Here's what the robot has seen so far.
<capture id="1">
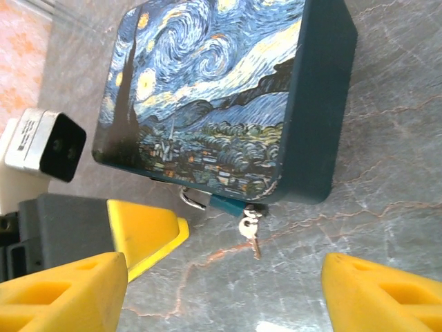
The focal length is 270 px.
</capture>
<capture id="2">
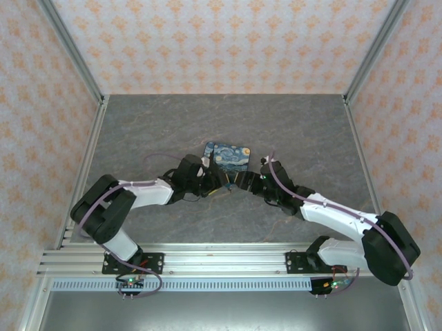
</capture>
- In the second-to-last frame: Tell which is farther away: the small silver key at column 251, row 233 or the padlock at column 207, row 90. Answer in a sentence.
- When the small silver key at column 251, row 233 and the padlock at column 207, row 90 are compared by camera distance, the farther is the small silver key.
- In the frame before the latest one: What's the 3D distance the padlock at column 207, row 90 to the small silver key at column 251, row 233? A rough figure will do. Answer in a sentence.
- The Euclidean distance from the padlock at column 207, row 90 to the small silver key at column 251, row 233 measures 11 centimeters.
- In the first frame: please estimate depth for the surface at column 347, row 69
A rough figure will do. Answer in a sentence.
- Judging by eye, the surface at column 347, row 69 is 17 centimeters from the camera.
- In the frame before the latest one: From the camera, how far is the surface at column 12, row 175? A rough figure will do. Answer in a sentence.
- From the lens, the surface at column 12, row 175 is about 17 centimeters away.
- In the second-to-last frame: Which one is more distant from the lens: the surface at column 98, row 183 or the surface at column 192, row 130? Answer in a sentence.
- Out of the surface at column 98, row 183 and the surface at column 192, row 130, the one further from the camera is the surface at column 98, row 183.
